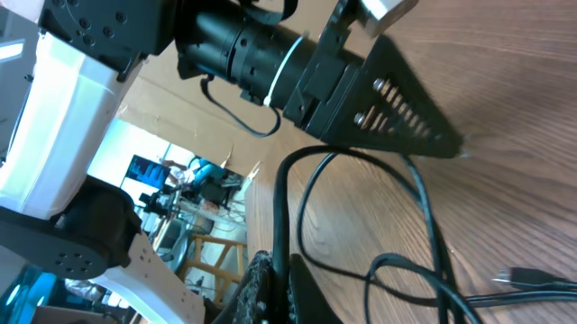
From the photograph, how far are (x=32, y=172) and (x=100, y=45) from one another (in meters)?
0.140

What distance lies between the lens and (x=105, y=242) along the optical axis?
0.998ft

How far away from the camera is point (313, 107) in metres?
0.174

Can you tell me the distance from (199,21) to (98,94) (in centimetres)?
9.2

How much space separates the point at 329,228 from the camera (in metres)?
0.509

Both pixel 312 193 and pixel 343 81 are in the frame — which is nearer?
pixel 343 81

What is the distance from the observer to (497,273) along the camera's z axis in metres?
0.264

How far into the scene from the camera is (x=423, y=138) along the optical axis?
0.170 m

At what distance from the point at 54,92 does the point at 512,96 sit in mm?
435

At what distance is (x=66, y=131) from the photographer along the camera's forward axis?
0.748ft

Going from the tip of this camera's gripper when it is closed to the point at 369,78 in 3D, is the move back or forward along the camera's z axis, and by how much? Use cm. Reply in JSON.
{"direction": "forward", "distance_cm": 6.1}

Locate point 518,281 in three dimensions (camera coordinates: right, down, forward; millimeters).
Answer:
(199, 103, 248)

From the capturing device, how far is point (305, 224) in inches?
22.85

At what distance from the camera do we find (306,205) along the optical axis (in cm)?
60.8

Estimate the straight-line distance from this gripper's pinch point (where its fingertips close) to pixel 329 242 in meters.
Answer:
0.416

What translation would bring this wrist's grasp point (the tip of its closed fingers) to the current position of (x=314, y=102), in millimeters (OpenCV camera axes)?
(17, -69, 78)

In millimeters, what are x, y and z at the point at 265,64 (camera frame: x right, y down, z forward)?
(-14, -64, 194)

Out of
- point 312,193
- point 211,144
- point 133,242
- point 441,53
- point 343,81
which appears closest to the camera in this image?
point 343,81

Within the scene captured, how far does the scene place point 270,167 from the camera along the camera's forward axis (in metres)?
0.894

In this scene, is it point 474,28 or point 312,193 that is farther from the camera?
point 312,193

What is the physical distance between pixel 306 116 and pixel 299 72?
35 mm

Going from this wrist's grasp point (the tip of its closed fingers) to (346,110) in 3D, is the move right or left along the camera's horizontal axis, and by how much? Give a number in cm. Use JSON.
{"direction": "right", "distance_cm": 3.3}

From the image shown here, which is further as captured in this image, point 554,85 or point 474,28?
point 474,28

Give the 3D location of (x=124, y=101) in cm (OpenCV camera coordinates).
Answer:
(-44.5, -16.4, 80.1)

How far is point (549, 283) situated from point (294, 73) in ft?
0.850

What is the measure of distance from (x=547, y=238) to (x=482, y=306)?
8.1 cm

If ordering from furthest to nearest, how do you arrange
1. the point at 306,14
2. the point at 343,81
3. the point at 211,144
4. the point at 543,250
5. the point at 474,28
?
the point at 211,144 > the point at 306,14 > the point at 474,28 > the point at 543,250 > the point at 343,81
